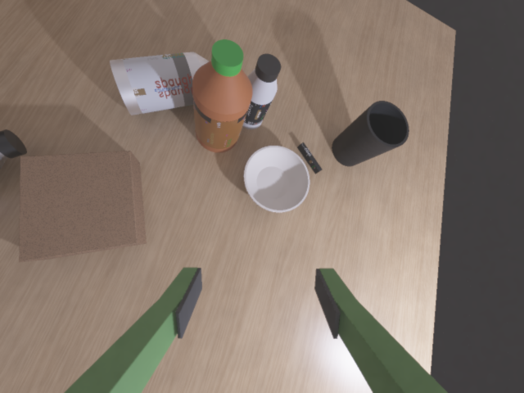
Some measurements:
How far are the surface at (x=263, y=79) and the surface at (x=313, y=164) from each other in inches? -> 6.5 inches
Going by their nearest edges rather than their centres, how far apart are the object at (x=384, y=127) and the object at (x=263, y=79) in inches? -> 5.2 inches
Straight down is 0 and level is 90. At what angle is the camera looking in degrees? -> 19 degrees
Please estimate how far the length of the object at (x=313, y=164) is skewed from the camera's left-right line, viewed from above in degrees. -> 55 degrees
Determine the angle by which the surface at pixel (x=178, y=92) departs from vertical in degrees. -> 28 degrees
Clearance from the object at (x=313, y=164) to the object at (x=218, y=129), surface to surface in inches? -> 4.1 inches
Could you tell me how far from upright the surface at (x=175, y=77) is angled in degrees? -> 61 degrees
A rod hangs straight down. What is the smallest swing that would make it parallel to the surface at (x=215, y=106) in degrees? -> 34 degrees
